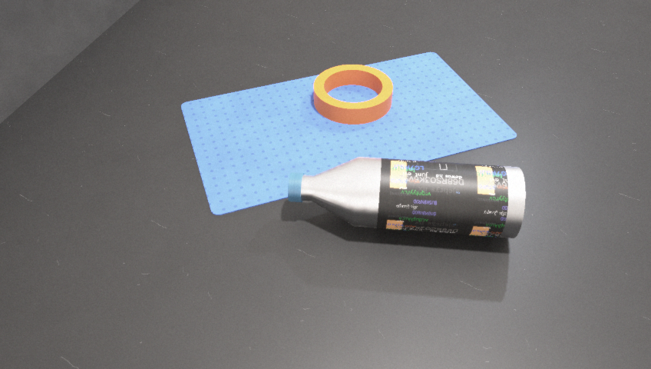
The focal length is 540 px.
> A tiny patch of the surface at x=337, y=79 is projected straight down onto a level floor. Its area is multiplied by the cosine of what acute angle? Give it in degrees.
90 degrees
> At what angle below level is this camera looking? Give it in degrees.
44 degrees
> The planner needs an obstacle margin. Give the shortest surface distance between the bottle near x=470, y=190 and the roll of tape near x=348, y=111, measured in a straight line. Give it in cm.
12 centimetres
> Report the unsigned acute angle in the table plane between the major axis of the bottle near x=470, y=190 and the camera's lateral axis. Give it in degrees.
6 degrees
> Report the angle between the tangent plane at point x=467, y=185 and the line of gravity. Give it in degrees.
66 degrees
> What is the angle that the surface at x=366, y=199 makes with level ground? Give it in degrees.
57 degrees
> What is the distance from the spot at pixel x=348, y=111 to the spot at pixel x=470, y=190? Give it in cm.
22 centimetres
